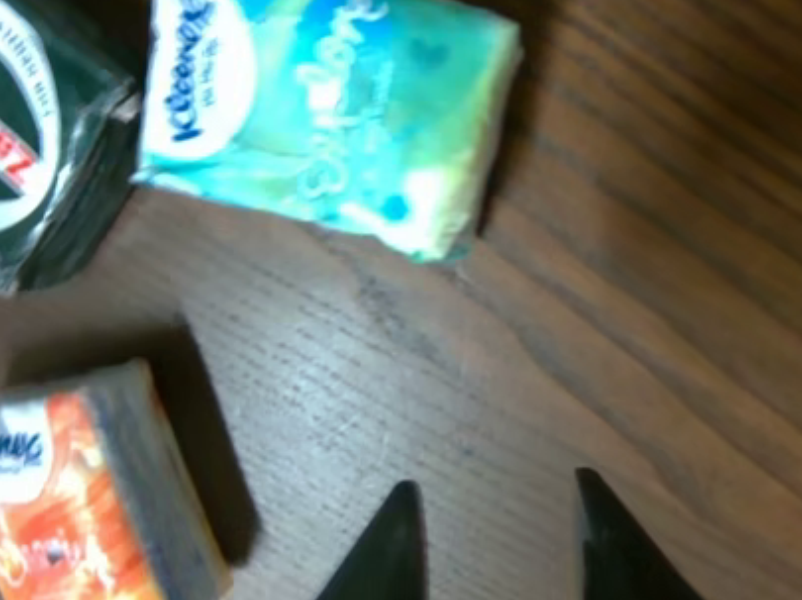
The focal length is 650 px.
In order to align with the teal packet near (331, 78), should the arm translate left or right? left
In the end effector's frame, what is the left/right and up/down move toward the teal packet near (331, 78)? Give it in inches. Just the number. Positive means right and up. (-1.2, 2.3)
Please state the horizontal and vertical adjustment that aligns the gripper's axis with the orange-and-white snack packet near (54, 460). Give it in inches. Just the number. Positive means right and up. (-4.1, -1.2)
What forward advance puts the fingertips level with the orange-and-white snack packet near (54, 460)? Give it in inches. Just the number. 2.1
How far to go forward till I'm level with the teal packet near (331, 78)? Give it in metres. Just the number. 0.060
